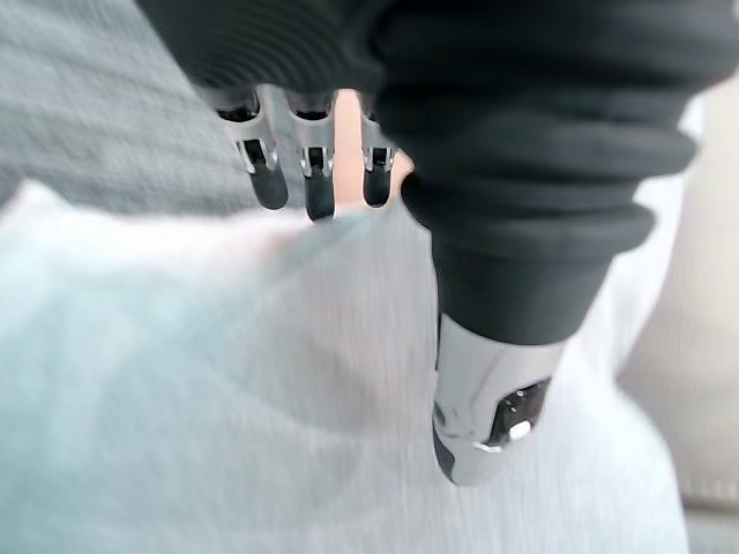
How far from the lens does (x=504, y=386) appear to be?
0.07m

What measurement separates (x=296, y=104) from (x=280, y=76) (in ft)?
0.19

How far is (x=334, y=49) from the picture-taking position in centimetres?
6.2

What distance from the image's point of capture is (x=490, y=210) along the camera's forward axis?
0.181ft

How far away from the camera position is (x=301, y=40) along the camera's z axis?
6.3 centimetres

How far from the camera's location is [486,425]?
0.08 m

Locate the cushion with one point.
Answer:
(232,404)

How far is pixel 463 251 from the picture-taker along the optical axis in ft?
0.20

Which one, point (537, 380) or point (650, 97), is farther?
point (537, 380)

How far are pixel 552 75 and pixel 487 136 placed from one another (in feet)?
0.03

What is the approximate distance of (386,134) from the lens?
65 millimetres

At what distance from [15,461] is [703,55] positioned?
23.0cm

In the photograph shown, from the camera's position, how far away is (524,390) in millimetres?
74

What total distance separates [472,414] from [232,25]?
0.09 metres

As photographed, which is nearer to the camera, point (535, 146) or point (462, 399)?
point (535, 146)

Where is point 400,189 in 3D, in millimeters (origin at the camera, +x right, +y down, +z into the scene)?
(4, -19, 69)

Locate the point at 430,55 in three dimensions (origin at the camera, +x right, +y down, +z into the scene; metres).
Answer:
(0.008, -0.033, 0.051)
